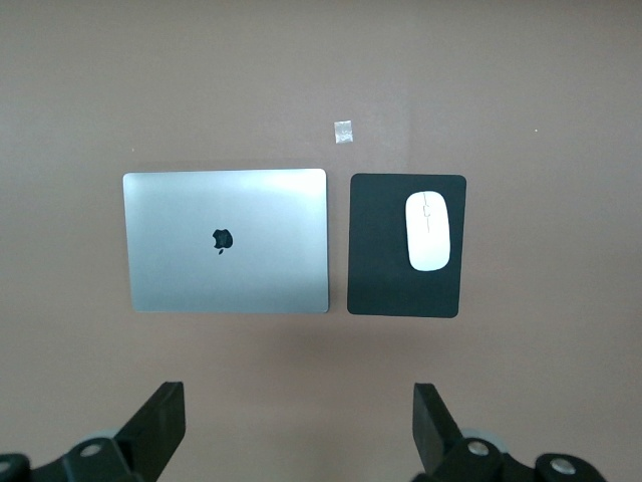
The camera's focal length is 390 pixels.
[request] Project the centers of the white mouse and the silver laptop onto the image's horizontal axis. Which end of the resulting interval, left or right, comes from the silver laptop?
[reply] left
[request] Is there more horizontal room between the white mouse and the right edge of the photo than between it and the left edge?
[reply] no
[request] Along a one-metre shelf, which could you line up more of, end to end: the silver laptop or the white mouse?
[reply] the white mouse
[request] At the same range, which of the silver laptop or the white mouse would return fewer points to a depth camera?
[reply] the white mouse
